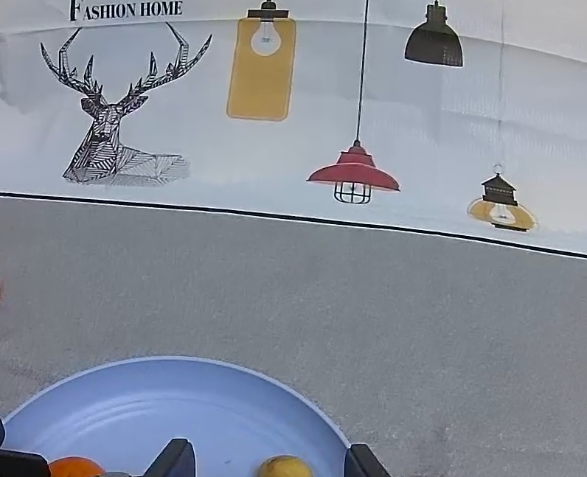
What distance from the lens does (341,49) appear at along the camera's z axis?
20.77 inches

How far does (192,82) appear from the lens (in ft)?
1.792

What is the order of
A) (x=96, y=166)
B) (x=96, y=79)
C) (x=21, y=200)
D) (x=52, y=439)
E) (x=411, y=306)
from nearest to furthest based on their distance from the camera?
(x=52, y=439) → (x=411, y=306) → (x=21, y=200) → (x=96, y=166) → (x=96, y=79)

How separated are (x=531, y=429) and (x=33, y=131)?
1.807 ft

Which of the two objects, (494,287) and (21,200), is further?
(21,200)

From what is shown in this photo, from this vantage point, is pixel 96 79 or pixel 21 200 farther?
pixel 96 79

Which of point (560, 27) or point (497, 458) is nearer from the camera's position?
point (497, 458)

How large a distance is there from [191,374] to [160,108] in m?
0.338

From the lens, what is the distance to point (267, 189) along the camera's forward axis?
1.617 feet

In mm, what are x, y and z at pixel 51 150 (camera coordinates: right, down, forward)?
(-249, -99, 537)

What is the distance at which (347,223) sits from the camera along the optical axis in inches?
18.13

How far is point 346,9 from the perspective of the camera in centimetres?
52.2

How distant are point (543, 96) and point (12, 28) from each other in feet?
1.891

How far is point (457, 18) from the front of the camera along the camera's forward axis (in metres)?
0.509

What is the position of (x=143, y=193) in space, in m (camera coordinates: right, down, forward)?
(-0.133, -0.043, 0.486)

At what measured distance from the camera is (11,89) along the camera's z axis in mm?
572

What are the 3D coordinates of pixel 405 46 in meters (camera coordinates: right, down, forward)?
(0.110, -0.191, 0.519)

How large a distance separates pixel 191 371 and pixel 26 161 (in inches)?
14.02

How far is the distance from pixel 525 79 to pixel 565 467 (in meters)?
0.383

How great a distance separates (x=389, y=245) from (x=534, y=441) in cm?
19.9

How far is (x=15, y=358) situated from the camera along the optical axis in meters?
0.317

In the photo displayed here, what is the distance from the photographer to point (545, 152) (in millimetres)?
505

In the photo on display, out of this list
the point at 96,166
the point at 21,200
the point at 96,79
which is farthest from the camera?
the point at 96,79
